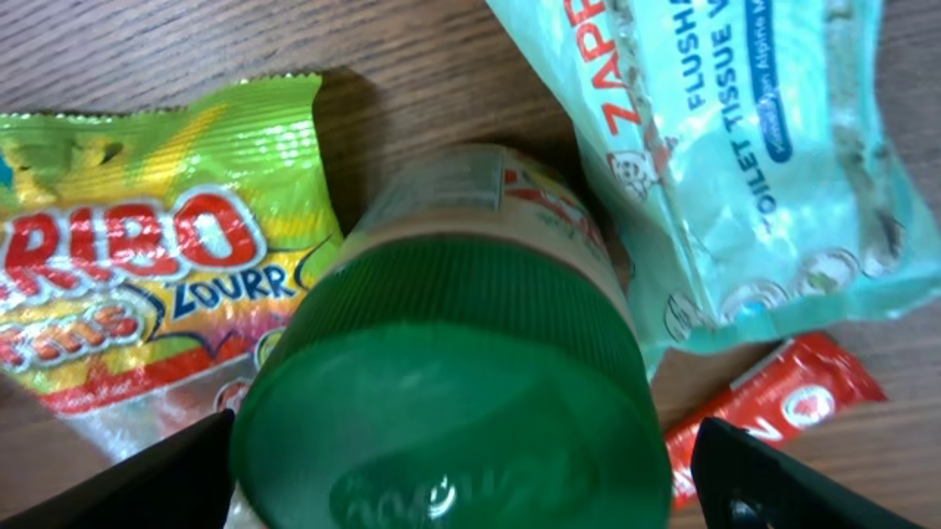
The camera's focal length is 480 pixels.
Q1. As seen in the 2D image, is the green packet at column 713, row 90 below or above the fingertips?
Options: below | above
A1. above

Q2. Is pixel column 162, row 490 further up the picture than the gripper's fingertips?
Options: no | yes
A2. no

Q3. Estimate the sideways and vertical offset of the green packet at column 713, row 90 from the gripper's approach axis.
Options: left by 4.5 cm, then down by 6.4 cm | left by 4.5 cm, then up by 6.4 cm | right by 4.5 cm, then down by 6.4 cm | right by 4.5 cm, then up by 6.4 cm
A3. right by 4.5 cm, then up by 6.4 cm

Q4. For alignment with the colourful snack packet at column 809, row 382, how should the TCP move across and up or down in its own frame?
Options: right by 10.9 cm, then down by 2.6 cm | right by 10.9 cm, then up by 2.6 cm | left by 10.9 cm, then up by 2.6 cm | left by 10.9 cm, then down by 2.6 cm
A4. right by 10.9 cm, then down by 2.6 cm

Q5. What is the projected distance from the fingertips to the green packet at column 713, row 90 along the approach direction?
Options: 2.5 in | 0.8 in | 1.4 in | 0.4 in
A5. 0.8 in

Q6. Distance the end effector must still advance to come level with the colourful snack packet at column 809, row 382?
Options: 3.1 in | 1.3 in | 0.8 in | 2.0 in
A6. 2.0 in

